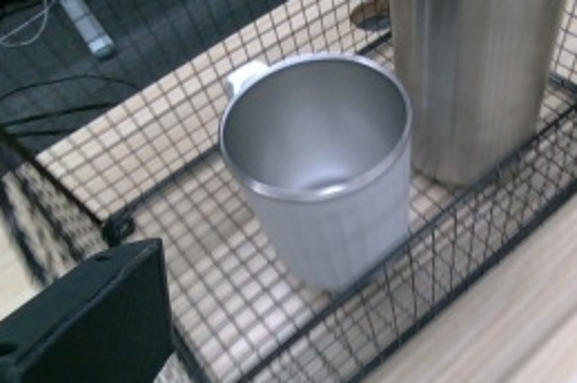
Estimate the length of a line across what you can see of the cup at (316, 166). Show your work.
True span ≈ 12.0 cm
Edge pixels: (316, 54), (316, 286)
Span in the image = 286 - 54 = 232 px
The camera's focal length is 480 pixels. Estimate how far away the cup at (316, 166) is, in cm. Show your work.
Depth = focal length * true span / span in the image = 480 * 12.0 / 232 = 24.8 cm
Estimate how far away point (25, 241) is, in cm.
13.6
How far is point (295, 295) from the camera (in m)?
0.29
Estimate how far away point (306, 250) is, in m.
0.23
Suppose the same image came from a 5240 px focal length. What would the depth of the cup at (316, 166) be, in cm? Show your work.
Depth = focal length * true span / span in the image = 5240 * 12.0 / 232 = 271.0 cm
